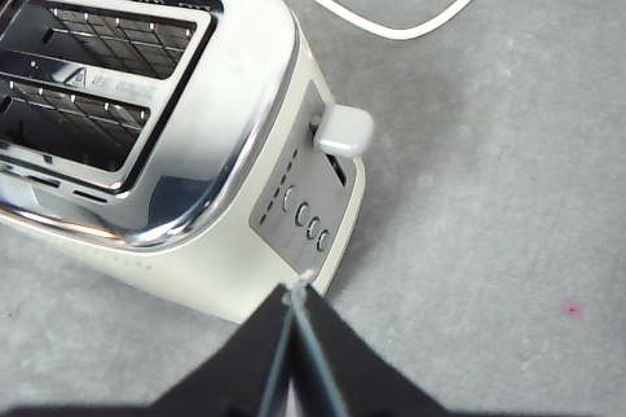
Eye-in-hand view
Q: Quick one, camera's view: which side of the toaster is farther from the gripper, right or left?
A: left
Q: Looking at this photo, which side of the toaster holds the button at [304, 210], left or right?
A: right
Q: Turn the image a quarter turn anticlockwise: which of the button at [304, 210] or the toaster is then nearer the right-hand edge?
A: the button
Q: If y increases upward from the bottom of the image, is the y of the button at [304, 210] minus the y of the toaster positive or negative?
A: negative
